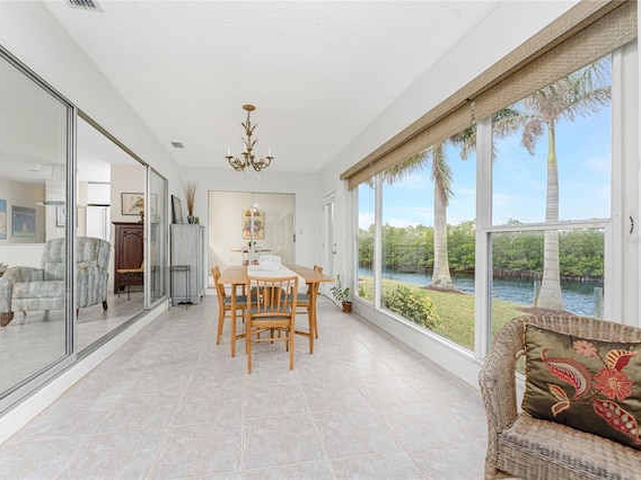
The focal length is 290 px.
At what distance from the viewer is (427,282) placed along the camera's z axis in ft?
10.3

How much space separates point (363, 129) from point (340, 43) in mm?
1907

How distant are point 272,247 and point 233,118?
3386 mm

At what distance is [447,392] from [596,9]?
235 cm

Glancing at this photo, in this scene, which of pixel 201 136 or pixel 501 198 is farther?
pixel 201 136

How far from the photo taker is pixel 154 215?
4320 mm

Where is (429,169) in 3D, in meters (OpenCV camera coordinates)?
(1.14, -0.74, 3.16)

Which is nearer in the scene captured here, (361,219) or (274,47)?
(274,47)

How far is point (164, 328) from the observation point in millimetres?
3655

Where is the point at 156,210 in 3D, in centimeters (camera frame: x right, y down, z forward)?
(-257, -47, 443)

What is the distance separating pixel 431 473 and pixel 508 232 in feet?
5.17

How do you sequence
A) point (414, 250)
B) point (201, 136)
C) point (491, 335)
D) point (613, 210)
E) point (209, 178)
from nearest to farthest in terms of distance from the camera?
point (613, 210) < point (491, 335) < point (414, 250) < point (201, 136) < point (209, 178)

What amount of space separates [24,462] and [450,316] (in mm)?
3070

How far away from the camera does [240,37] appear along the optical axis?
7.22ft

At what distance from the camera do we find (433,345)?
278cm

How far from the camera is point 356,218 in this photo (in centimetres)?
494

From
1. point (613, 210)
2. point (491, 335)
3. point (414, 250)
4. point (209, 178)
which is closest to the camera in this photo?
point (613, 210)

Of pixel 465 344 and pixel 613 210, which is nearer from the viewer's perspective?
pixel 613 210

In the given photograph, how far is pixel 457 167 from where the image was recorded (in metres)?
2.76

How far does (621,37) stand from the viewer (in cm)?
141

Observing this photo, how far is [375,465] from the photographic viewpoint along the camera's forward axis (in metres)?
1.46

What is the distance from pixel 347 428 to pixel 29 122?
2789 millimetres

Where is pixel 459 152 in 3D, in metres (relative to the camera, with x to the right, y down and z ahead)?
(1.25, -0.79, 2.72)
